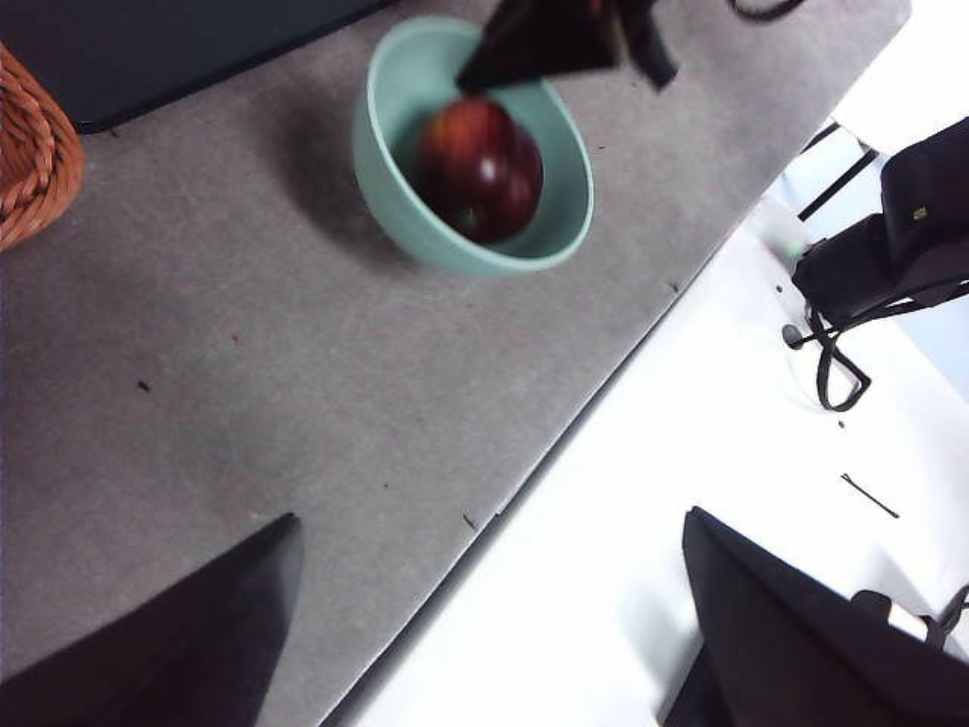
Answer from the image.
Is the brown wicker basket at (41, 158) to the right or left of the gripper in the image?
[A] right
[B] left
B
Getting the red apple to the brown wicker basket at (41, 158) means moving it which way on screen, right or left?
[A] right
[B] left
B
